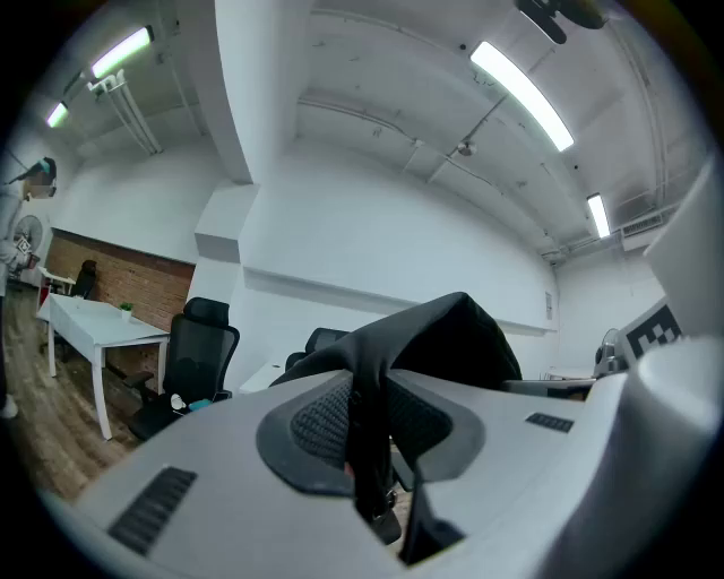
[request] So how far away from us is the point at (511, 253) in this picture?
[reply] About 212.3 centimeters.
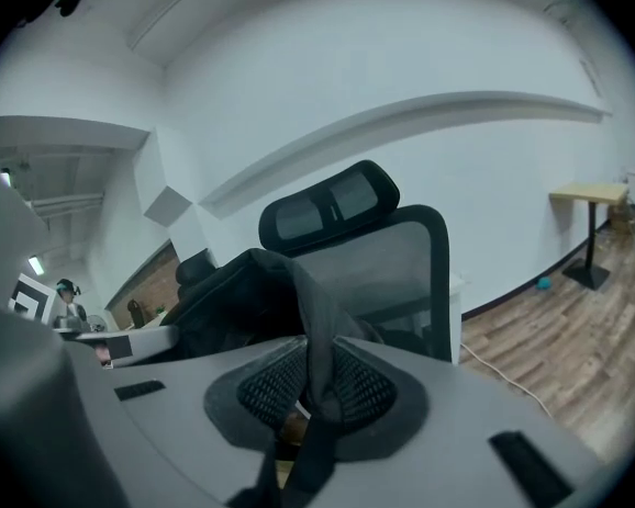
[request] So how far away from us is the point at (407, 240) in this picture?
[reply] About 35.7 centimeters.
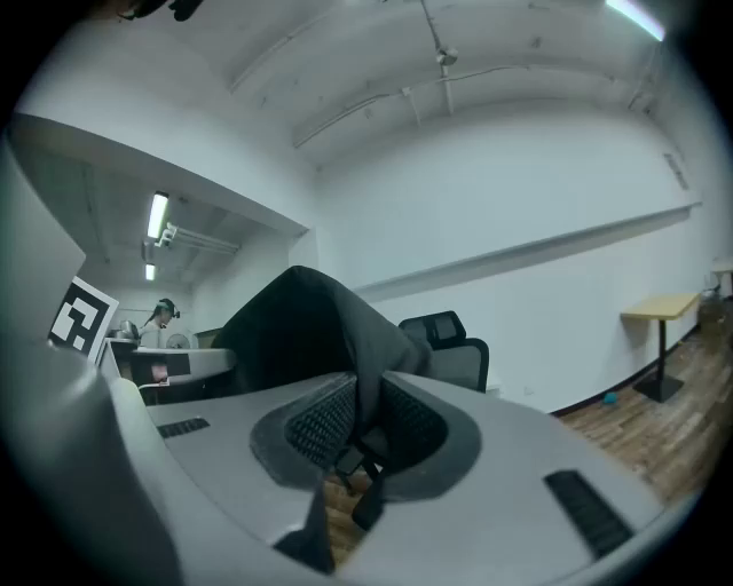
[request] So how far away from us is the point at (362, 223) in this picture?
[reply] About 148.1 centimeters.
